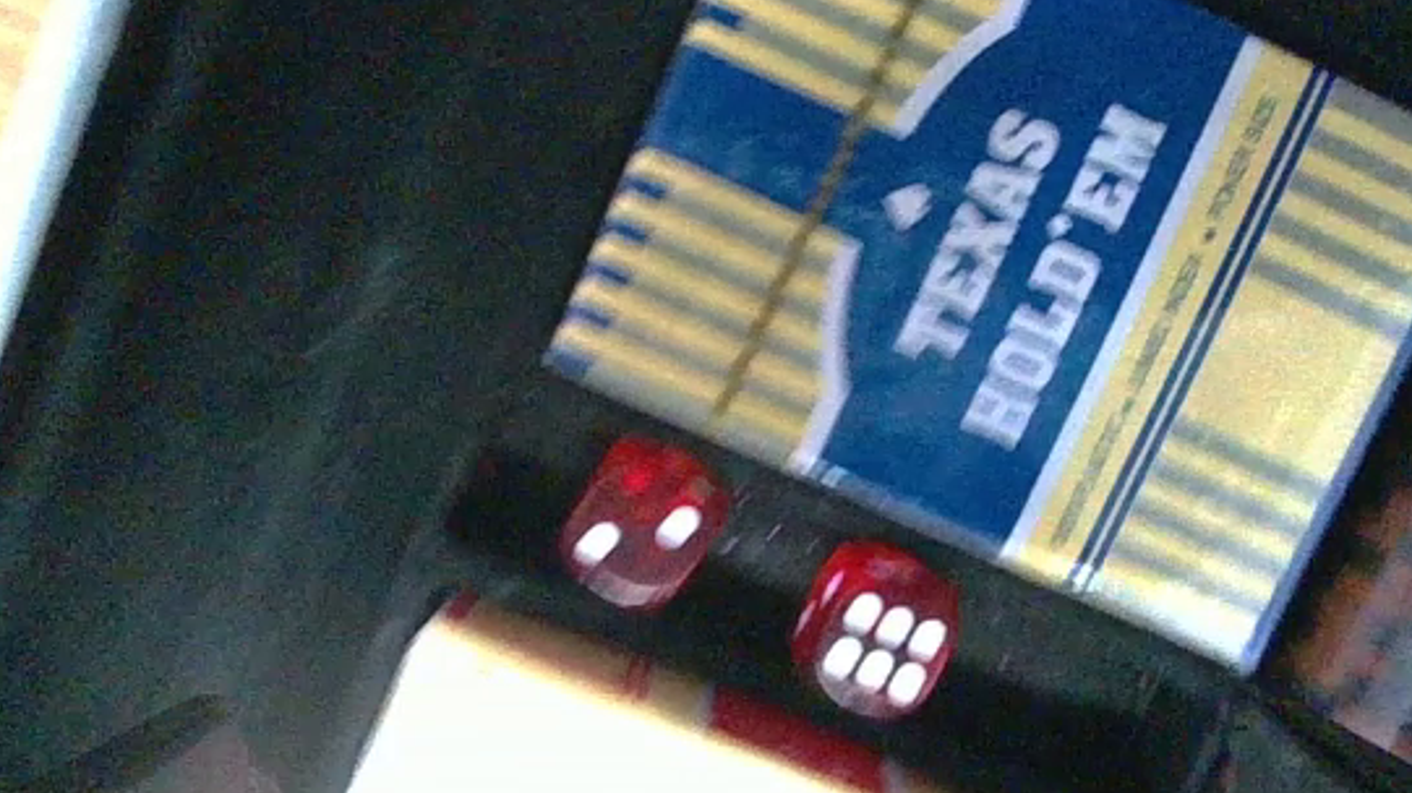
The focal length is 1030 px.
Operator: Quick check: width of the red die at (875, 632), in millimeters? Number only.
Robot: 18
